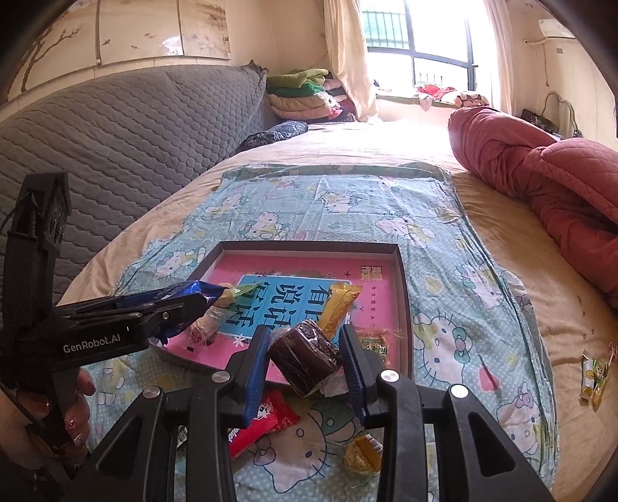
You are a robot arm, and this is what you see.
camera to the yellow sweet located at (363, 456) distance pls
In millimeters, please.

That's 142 mm.

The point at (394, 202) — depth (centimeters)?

Roughly 50 cm.

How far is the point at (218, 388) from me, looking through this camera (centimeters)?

The depth is 7 cm.

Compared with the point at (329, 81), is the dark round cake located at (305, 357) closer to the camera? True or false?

true

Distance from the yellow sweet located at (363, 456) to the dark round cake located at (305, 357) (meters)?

About 0.13 m, straight-line.

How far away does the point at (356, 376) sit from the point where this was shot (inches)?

The depth is 3 in.

